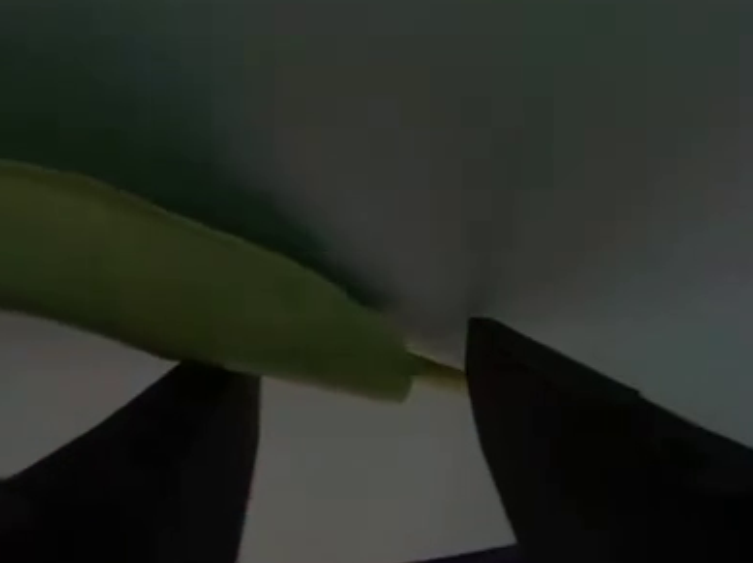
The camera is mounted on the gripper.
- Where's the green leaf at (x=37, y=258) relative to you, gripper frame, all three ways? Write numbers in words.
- forty millimetres to the left, then twenty-nine millimetres up, then thirty-three millimetres back
